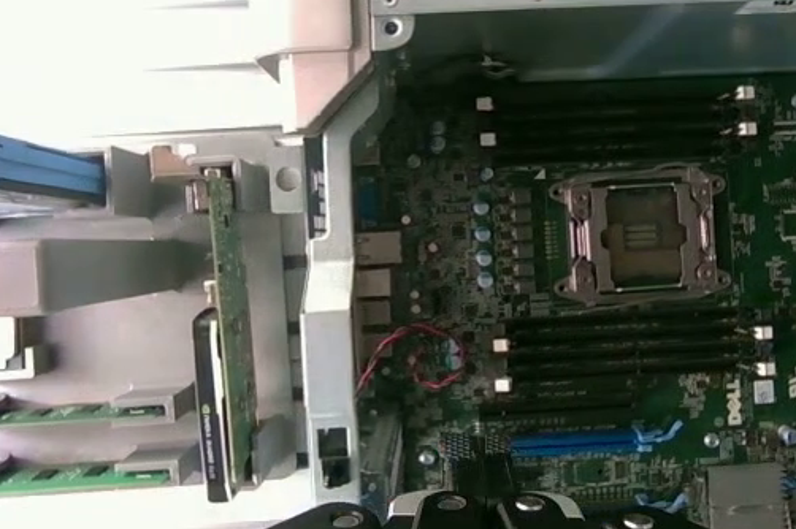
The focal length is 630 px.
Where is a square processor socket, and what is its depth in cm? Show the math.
Location: (642, 225)
Opposite edges: (569, 240), (714, 233)
Apparent size = sqrt((714 - 569)**2 + (240 - 233)**2) = 145 px
Physical size ~ 8.4 cm
Depth = focal length * physical size / apparent size = 630 * 8.4 / 145 = 36.5 cm
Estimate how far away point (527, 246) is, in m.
0.355
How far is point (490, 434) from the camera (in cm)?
35.7
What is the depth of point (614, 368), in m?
0.357
